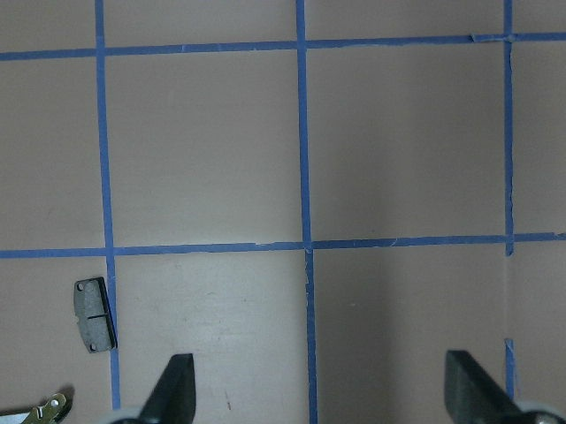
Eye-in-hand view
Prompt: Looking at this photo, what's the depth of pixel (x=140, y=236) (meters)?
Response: Approx. 0.50m.

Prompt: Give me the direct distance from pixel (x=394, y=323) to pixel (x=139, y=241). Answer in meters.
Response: Approx. 0.33m.

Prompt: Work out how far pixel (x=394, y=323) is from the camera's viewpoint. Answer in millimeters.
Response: Approx. 499mm.

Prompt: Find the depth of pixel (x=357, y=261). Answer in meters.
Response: Approx. 0.50m.

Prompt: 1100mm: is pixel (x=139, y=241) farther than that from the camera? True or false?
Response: False.

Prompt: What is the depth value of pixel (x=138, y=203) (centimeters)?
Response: Approx. 50cm.

